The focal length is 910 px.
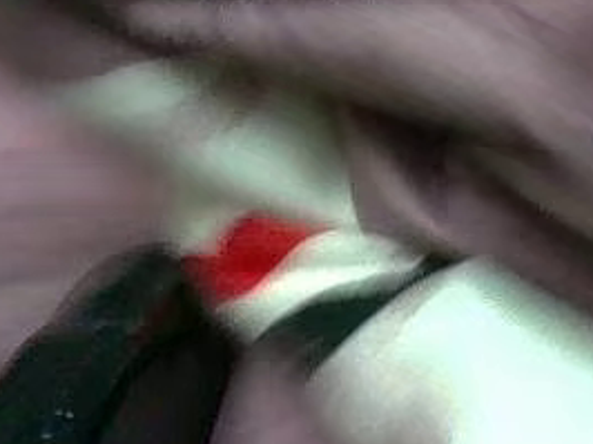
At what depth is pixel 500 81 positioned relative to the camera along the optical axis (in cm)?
7.1

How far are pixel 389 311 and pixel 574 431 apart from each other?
0.020 meters

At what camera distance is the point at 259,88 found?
9.0 centimetres

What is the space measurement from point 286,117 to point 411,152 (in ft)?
0.044

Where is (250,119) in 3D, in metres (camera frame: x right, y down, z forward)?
(-0.004, -0.010, 0.090)

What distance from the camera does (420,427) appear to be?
78 mm

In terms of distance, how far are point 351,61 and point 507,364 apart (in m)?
0.030

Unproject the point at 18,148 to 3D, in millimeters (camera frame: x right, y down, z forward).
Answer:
(-29, -8, 103)

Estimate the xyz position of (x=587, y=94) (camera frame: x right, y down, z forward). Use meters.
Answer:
(0.023, -0.010, 0.069)

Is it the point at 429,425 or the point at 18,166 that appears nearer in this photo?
the point at 429,425

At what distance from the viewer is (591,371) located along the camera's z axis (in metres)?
0.078

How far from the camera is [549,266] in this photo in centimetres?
8.0

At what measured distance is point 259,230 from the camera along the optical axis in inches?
3.56

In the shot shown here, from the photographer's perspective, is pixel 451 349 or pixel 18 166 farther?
pixel 18 166

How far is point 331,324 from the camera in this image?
8.5 centimetres

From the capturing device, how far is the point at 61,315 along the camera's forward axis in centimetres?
8.4

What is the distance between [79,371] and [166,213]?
0.027 meters

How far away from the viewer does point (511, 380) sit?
77 millimetres
